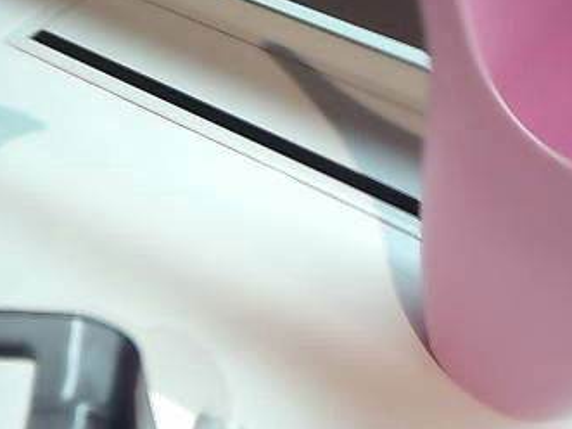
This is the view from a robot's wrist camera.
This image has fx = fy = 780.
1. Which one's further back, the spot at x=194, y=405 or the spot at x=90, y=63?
spot at x=90, y=63
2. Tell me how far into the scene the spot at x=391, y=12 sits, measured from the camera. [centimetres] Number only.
56.8
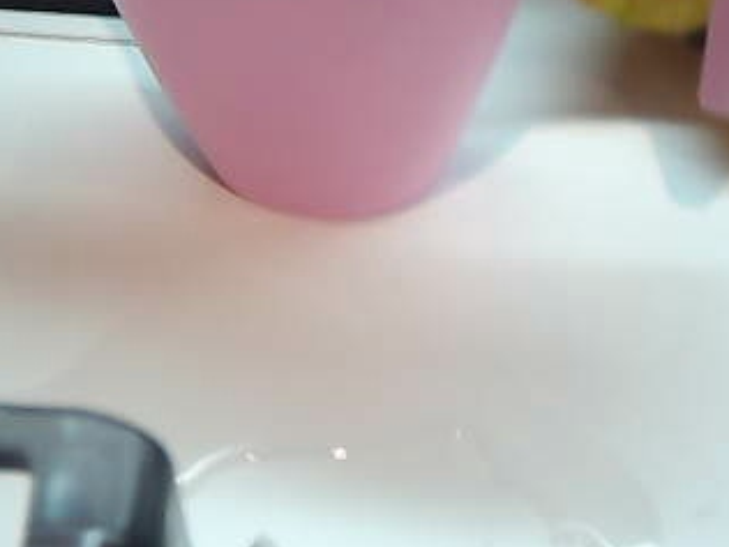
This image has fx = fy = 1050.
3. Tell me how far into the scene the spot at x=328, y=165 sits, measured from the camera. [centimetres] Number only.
30.5
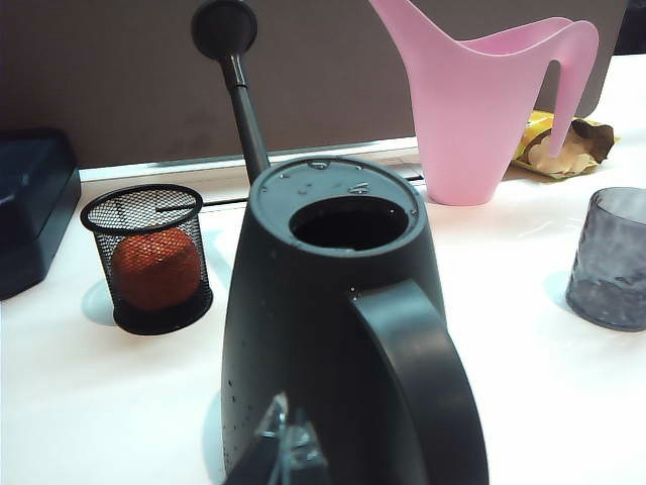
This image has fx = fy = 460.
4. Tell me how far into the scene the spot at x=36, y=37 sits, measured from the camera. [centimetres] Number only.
54.3
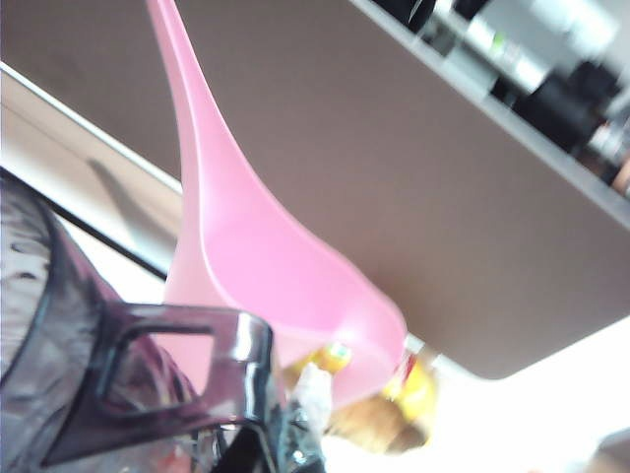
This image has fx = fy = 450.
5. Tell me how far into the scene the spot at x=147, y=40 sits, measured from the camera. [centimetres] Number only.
48.4
